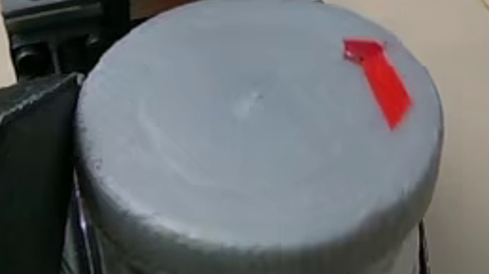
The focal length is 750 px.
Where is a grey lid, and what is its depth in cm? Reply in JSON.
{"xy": [250, 172], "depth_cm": 8.7}
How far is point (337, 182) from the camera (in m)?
0.09
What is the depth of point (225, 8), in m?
0.11
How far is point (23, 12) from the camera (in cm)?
14.3
